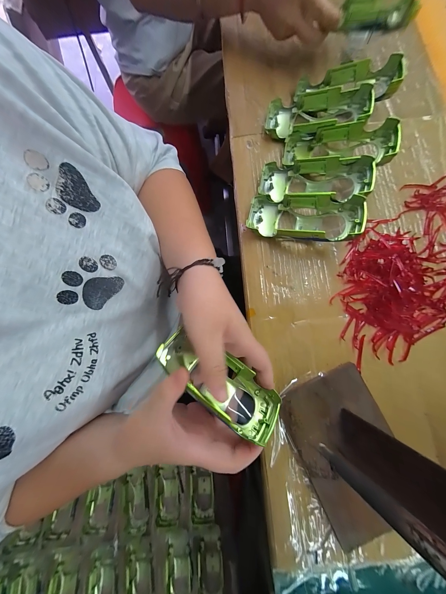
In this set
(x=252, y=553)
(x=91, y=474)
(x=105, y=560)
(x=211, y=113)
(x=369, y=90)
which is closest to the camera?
(x=91, y=474)

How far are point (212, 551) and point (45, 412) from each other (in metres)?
0.562

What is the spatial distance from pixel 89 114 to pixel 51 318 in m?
0.198

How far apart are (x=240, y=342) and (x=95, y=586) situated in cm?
69.6

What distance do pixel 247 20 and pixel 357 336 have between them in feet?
1.681

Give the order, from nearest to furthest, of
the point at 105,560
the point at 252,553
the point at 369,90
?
the point at 369,90
the point at 105,560
the point at 252,553

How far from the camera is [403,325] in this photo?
23.6 cm

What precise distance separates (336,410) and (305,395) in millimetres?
34

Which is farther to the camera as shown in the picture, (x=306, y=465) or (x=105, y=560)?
(x=105, y=560)

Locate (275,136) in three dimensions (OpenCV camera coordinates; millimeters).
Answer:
(76, -235, 293)

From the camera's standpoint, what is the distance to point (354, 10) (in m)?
0.275

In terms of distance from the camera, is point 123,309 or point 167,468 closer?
point 123,309

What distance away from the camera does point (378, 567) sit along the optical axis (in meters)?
0.201

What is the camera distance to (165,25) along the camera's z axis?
1.729 feet

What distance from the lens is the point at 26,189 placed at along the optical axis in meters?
0.155

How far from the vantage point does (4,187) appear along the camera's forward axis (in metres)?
0.145

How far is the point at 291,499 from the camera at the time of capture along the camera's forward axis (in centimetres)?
21.1

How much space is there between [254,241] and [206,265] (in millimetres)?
99

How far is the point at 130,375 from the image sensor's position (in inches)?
10.11

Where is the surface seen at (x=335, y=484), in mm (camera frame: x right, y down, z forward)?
(116, 192, 205)

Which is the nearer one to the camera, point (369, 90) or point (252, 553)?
point (369, 90)

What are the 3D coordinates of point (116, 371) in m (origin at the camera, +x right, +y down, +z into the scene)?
(-0.127, 0.088, 0.238)

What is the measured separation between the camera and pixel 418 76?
308 millimetres
